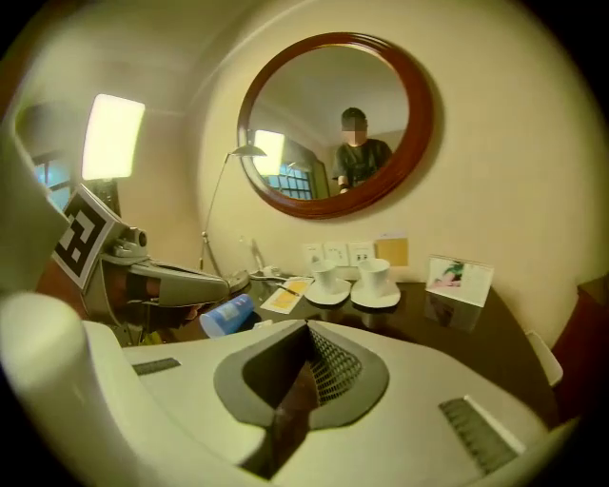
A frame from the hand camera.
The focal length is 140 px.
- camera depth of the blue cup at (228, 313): 330 mm
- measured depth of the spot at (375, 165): 361 mm
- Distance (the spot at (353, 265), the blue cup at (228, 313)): 423 mm
